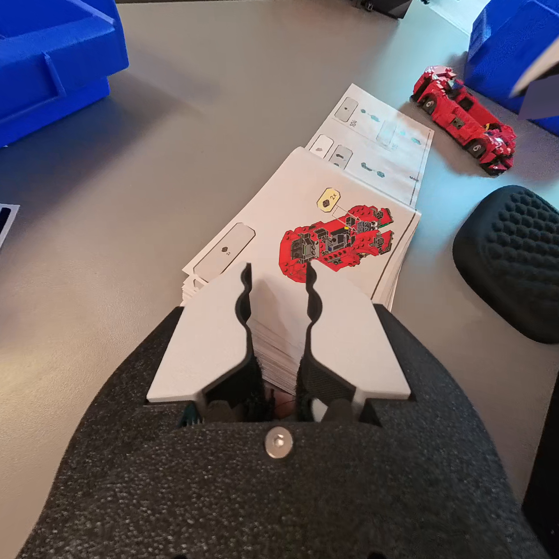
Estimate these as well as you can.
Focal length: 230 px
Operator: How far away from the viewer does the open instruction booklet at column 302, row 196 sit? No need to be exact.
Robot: 203 mm
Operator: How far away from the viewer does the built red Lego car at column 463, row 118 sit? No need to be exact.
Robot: 302 mm
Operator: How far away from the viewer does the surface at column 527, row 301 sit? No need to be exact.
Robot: 196 mm
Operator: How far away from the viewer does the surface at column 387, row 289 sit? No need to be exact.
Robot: 187 mm
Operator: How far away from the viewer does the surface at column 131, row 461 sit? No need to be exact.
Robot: 47 mm
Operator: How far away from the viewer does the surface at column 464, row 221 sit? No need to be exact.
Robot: 249 mm
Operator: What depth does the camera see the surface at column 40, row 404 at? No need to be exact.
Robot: 112 mm
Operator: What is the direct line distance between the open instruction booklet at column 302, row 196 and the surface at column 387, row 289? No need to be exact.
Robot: 105 mm
